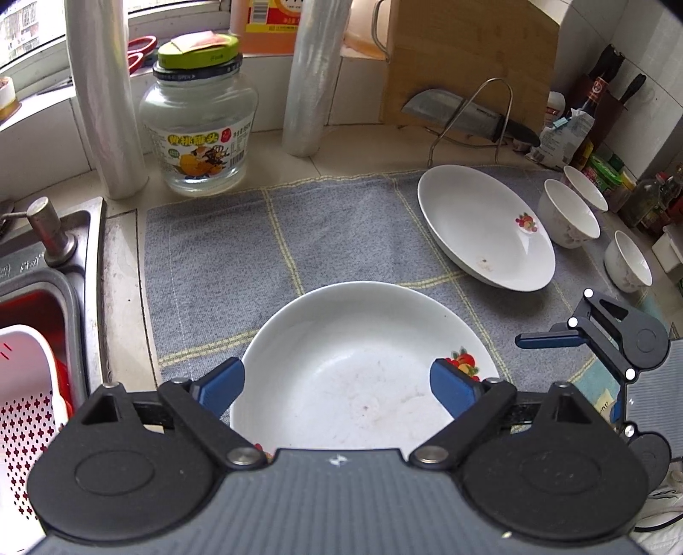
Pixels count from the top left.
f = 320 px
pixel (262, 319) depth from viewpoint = 0.22 meters
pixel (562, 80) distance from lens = 0.44 meters
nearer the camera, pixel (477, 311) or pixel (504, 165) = Pixel (477, 311)
